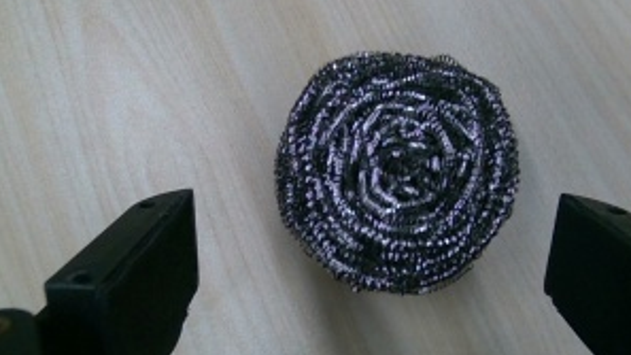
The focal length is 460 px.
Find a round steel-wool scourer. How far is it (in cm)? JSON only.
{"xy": [398, 162], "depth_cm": 10.1}
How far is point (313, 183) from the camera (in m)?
0.10
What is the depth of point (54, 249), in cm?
14.6
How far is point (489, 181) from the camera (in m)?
0.10
